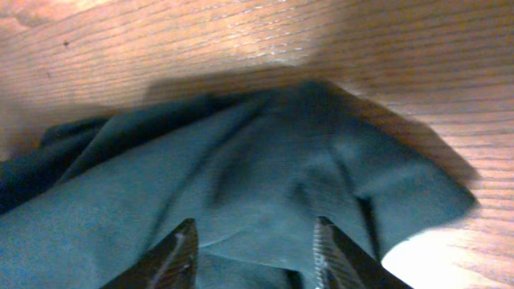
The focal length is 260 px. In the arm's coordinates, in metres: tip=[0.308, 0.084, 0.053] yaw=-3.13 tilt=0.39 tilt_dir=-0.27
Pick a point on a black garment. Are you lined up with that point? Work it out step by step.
Black garment: at (255, 161)
Where the gripper would land: (287, 184)
Error right in the image: about -0.018 m
Error up in the image: about 0.009 m
Image right, in the arm's axes = (cos(yaw), sin(yaw)) = (cos(-3.13), sin(-3.13)) = (-1.000, -0.012)
Image up, in the arm's axes = (-sin(yaw), cos(yaw)) = (0.012, -1.000)
Move = error right * image right + error up * image up = -0.018 * (-1.000, -0.012) + 0.009 * (0.012, -1.000) = (0.018, -0.009) m
New position = tip + move = (0.308, 0.084) + (0.018, -0.009) = (0.326, 0.075) m
Length of the move = sqrt(0.018^2 + (-0.009)^2) = 0.02012 m
Lined up (within 0.02 m)? 0.02012 >= 0.02, so no
